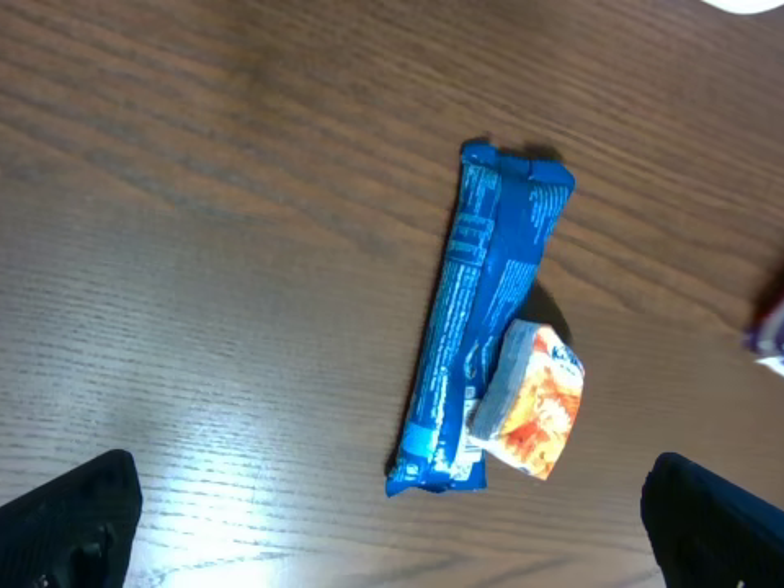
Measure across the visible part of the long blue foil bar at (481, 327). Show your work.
Physical size ≈ 18.6 cm
Edge pixels: (444, 491), (520, 158)
Apparent size = sqrt((520 - 444)^2 + (491 - 158)^2) = 342 px
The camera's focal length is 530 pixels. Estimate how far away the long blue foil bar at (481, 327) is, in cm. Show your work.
Distance from the camera = focal length * physical size / apparent size = 530 * 18.6 / 342 = 28.8 cm
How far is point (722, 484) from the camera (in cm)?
7.8
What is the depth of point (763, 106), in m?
0.33
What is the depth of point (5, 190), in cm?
23.0
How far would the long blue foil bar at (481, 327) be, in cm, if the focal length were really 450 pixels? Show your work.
Distance from the camera = focal length * physical size / apparent size = 450 * 18.6 / 342 = 24.5 cm
